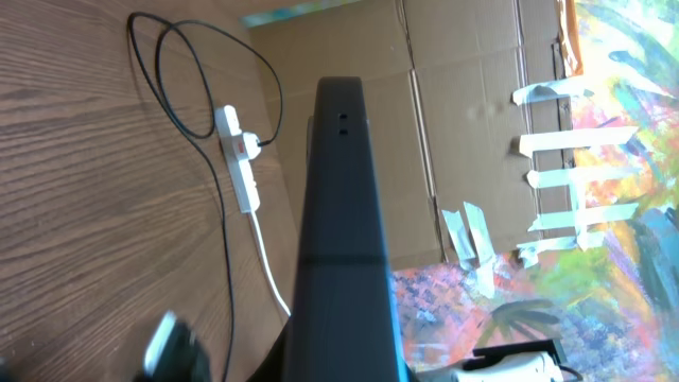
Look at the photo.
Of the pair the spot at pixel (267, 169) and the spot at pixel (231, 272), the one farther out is the spot at pixel (267, 169).
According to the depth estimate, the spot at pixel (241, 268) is 622mm from the camera.
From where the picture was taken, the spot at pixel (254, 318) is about 628mm away.
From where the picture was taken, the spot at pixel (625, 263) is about 1074mm away.
